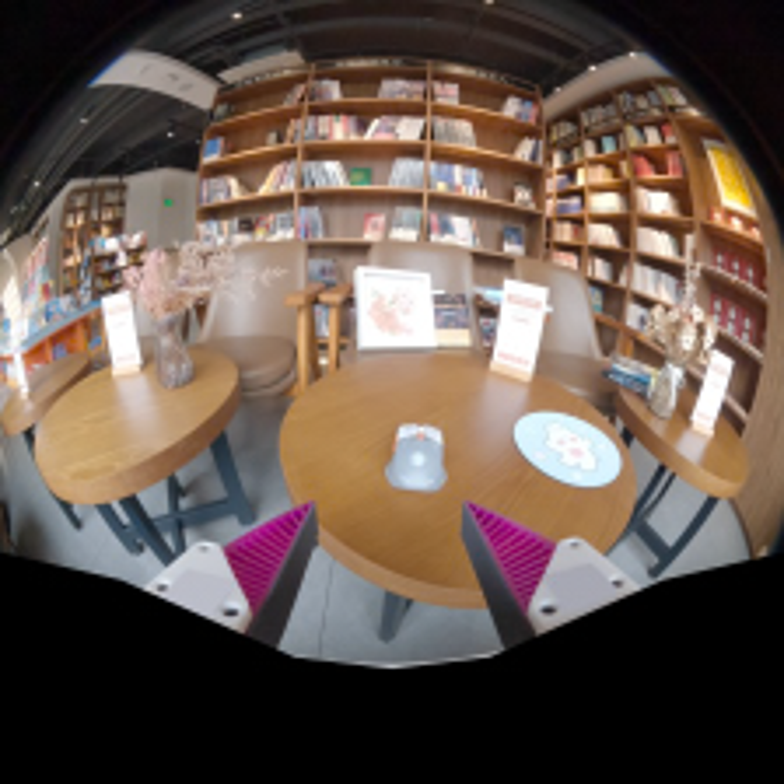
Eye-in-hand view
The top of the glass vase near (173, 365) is 14.3 cm above the table.
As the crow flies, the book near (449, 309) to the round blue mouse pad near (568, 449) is 82.9 cm.
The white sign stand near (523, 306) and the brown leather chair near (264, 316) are 100.1 cm apart.
